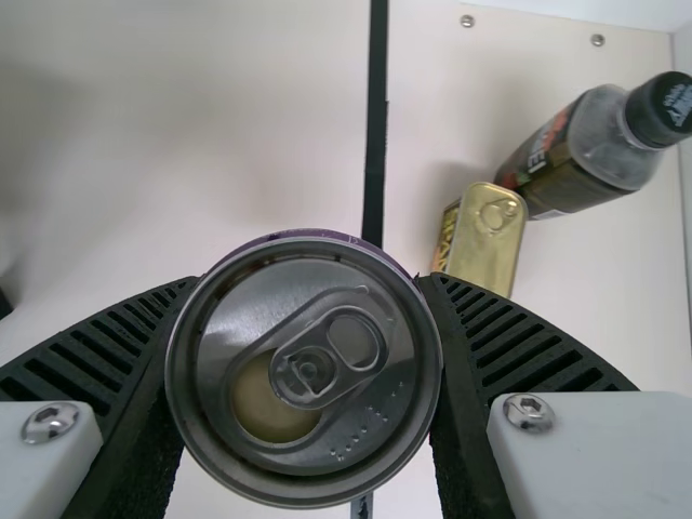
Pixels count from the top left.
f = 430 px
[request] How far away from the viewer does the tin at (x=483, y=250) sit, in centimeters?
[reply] 33.4 cm.
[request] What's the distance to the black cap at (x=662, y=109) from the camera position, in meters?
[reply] Somewhere near 0.234 m.
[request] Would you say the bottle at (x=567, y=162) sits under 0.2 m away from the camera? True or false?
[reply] False.
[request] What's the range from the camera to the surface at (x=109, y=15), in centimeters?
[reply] 37.0 cm from the camera.
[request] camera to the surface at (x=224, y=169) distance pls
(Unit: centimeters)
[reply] Around 36.2 cm.
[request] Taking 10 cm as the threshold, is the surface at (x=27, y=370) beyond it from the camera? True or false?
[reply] False.
